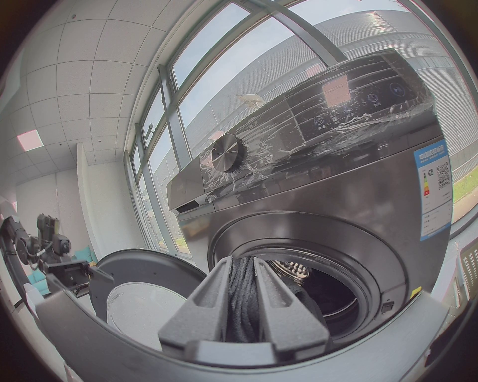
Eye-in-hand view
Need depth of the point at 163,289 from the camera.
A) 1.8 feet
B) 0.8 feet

B

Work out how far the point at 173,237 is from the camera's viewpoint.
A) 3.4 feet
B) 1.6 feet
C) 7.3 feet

C

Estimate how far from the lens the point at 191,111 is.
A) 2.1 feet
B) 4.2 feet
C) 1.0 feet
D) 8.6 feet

B

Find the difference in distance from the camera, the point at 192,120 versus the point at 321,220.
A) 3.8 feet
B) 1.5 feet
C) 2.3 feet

A

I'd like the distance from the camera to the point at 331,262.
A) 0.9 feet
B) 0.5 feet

B

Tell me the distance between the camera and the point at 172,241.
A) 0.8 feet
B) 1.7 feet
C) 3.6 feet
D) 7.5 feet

D

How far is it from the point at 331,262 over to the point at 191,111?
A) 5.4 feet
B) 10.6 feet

A

